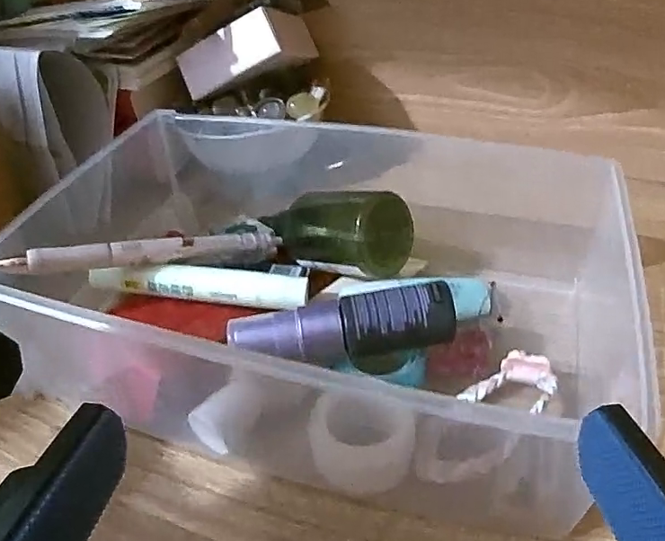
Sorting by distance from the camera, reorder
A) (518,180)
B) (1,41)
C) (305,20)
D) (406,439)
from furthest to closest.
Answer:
(305,20), (1,41), (518,180), (406,439)

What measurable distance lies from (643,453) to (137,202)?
0.281m

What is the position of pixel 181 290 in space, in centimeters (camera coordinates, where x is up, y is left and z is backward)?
(-0.9, 6.8, -24.6)

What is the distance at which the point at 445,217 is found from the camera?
28.3 cm

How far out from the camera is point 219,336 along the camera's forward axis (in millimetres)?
231

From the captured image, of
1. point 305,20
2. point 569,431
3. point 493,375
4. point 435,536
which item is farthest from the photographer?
point 305,20

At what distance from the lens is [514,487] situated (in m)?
0.156

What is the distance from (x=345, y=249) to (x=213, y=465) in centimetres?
11.4

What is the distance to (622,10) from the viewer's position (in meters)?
0.294

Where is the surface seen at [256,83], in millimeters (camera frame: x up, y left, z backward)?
(125, 51, -355)

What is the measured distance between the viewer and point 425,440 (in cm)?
15.2

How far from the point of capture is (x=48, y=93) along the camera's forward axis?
0.289 metres

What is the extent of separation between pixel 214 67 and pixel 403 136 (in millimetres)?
147

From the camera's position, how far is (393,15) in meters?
0.352

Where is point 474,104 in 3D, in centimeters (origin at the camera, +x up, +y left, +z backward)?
(11.7, -10.0, -37.1)

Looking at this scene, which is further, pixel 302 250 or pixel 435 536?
pixel 302 250

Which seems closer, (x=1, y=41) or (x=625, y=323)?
(x=625, y=323)

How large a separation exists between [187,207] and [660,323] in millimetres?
282

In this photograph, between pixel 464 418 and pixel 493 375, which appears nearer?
pixel 464 418

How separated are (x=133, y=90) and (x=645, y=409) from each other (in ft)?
1.091

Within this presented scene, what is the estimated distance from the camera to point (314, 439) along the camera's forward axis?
172 mm

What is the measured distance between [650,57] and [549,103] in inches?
3.17

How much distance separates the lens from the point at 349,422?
0.517 feet
